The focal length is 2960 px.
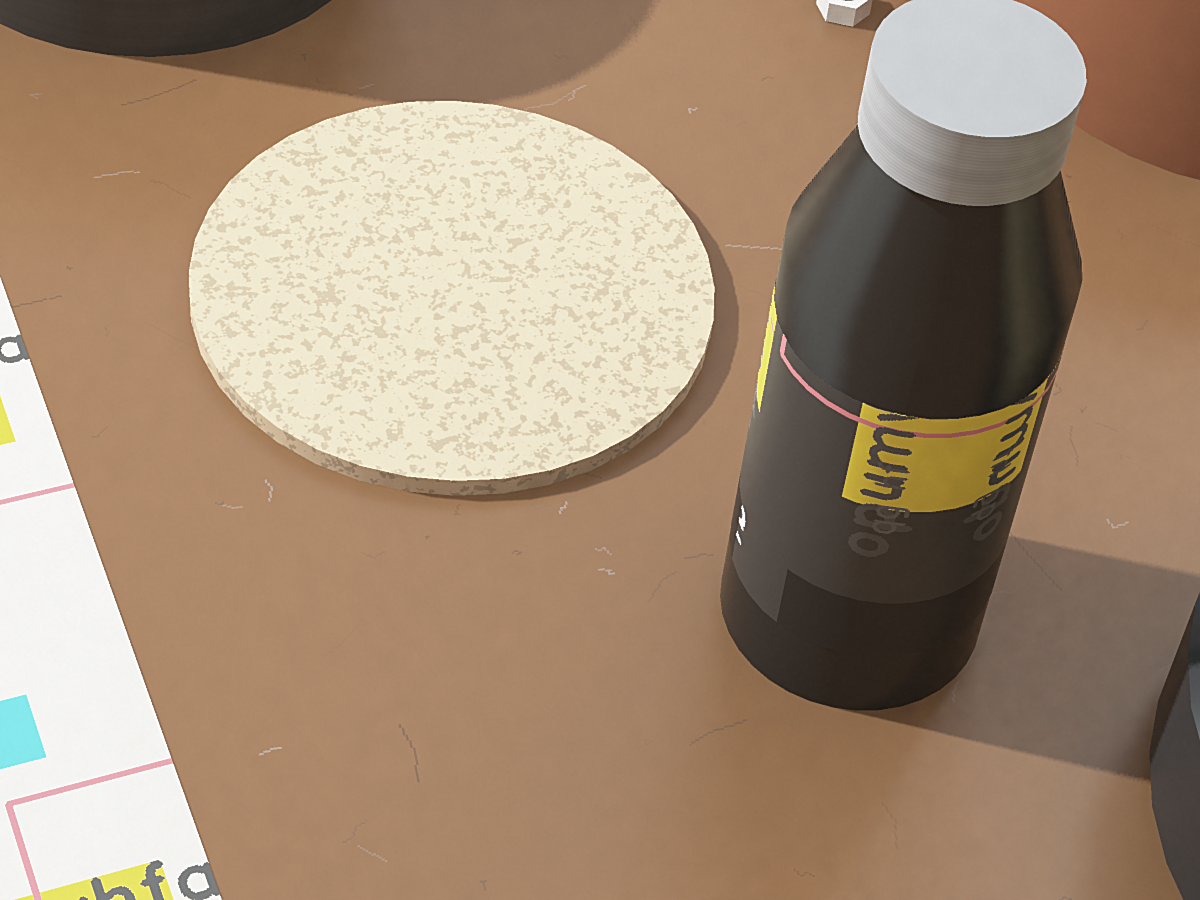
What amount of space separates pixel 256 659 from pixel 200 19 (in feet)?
0.49

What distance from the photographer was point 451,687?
48.4cm

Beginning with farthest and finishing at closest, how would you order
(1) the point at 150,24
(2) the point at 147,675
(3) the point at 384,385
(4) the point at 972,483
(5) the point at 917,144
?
1. (1) the point at 150,24
2. (3) the point at 384,385
3. (2) the point at 147,675
4. (4) the point at 972,483
5. (5) the point at 917,144

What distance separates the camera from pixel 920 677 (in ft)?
1.59

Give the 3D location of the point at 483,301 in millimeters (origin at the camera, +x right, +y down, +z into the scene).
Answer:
(-21, -27, 536)

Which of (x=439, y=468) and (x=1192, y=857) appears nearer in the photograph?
(x=1192, y=857)

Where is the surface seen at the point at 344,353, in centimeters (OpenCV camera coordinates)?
(-4.5, -1.7, 52.5)

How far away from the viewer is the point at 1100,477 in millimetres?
526

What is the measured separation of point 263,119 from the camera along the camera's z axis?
0.57m

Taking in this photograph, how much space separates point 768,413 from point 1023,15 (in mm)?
75

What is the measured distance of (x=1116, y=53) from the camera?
0.57 m

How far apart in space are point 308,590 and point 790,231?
111mm

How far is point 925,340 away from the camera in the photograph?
1.386ft

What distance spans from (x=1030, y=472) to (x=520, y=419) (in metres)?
0.09

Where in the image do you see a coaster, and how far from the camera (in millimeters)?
[451, 297], 536 millimeters

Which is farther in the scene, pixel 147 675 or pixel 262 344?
pixel 262 344

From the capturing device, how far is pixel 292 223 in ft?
1.79

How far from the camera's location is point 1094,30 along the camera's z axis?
0.57 metres
